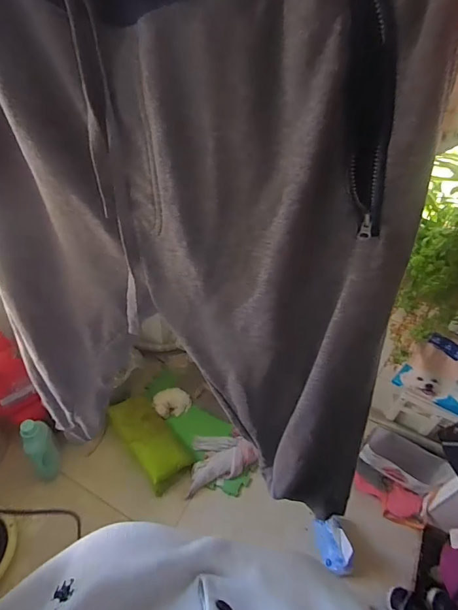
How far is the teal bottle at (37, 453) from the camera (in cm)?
139.2
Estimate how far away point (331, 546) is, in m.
1.311
